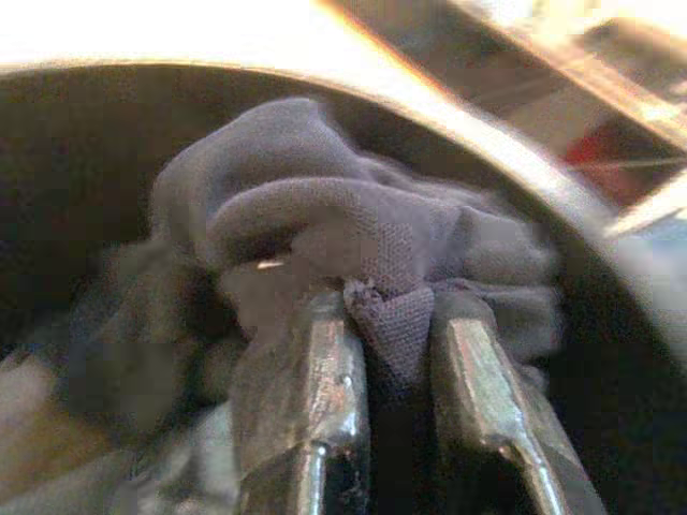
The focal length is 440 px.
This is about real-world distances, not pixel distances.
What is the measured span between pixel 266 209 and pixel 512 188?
95 millimetres

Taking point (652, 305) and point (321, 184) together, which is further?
point (652, 305)

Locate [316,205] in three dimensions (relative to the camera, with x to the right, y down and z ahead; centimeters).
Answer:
(-0.6, -1.0, 8.3)

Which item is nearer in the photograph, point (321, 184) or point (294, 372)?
point (294, 372)

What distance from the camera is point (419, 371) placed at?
7.0 centimetres

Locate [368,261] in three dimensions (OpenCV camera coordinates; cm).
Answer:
(0.4, 0.1, 7.5)

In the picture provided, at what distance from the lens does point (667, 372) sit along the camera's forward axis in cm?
12.6

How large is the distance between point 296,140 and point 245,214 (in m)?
0.02

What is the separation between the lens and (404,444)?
6.6 centimetres

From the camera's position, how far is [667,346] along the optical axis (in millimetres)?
126

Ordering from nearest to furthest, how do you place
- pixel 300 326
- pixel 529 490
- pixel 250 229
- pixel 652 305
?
pixel 529 490, pixel 300 326, pixel 250 229, pixel 652 305

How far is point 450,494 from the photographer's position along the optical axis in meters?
0.06

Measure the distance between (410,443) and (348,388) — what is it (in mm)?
17

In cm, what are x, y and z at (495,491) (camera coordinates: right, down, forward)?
(1.8, 2.9, 5.3)

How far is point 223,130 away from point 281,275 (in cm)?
4.4

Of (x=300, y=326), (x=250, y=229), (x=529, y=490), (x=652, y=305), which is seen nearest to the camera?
(x=529, y=490)

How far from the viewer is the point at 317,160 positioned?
97 millimetres

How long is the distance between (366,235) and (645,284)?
102mm

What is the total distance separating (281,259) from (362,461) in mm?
47

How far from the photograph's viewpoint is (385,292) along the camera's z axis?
0.07 meters

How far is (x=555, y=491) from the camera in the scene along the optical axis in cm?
5.0

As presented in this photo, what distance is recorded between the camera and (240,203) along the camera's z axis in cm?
9.7
